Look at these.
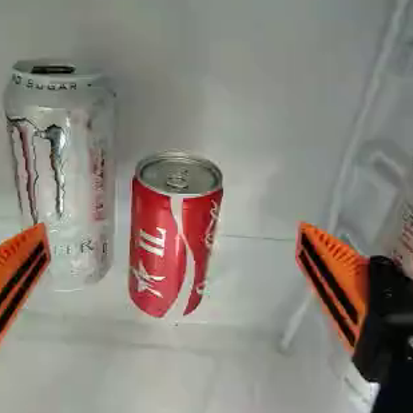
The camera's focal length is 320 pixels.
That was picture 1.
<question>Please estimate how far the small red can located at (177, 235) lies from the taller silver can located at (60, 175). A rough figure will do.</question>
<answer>3 in</answer>
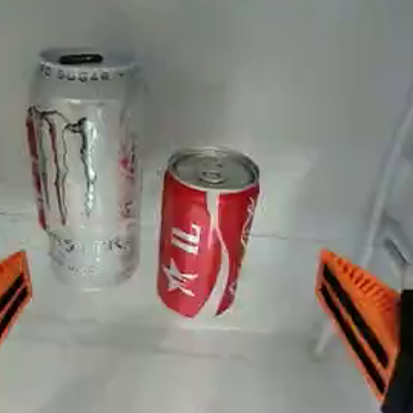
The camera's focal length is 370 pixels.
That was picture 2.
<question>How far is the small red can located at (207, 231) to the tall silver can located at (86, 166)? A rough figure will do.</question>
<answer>3 in</answer>
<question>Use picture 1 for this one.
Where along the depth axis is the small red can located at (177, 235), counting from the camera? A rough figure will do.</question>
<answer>7 in</answer>
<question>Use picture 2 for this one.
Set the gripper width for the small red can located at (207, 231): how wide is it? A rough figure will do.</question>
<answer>2 in</answer>
